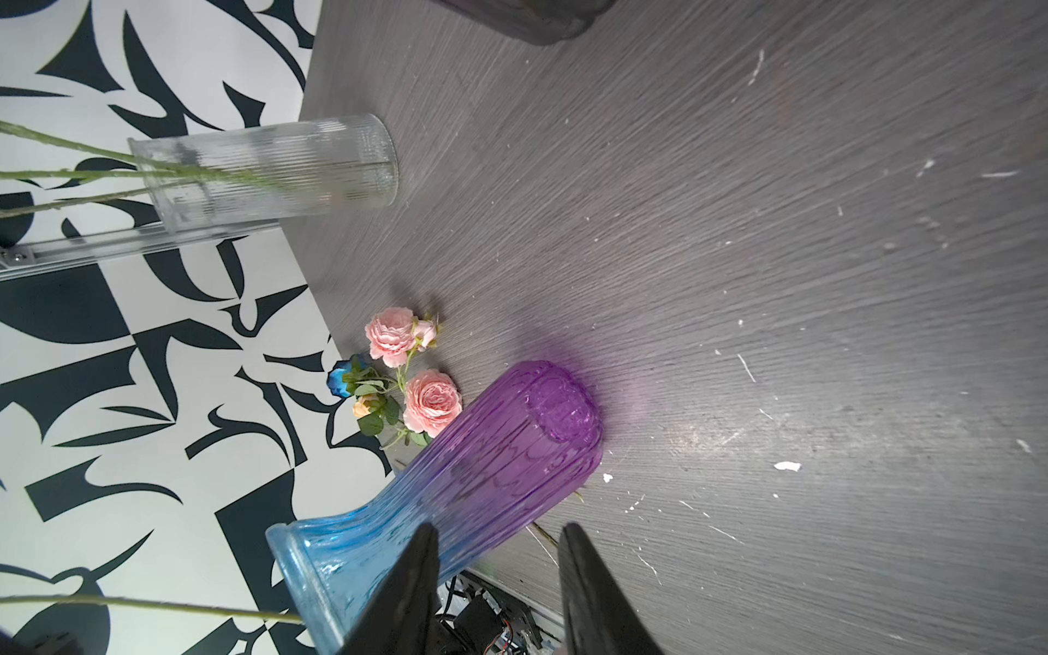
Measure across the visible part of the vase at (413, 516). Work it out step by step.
Physical size ≈ 21.0 cm
Endpoints: (292, 597), (590, 399)
Size in the image = √((590 − 292)² + (597 − 399)²) = 358 px
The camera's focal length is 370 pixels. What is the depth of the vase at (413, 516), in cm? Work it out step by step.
Distance = focal length × physical size / size in the image = 370 × 21.0 / 358 = 21.7 cm
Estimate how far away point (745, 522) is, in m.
0.23
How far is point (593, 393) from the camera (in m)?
0.29
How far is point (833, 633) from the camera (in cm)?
21.7
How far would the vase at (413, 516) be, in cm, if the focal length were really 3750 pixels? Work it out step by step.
Distance = focal length × physical size / size in the image = 3750 × 21.0 / 358 = 220.0 cm
